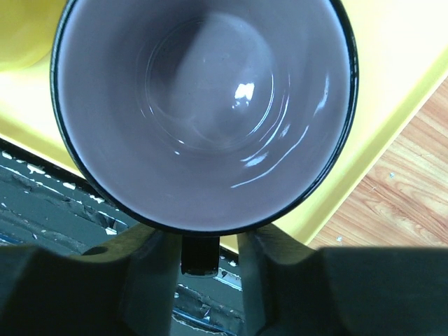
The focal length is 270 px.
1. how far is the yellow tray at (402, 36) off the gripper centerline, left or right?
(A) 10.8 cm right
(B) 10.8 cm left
(A) 10.8 cm right
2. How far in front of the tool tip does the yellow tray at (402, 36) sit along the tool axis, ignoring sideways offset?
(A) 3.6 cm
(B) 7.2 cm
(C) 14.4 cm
(B) 7.2 cm
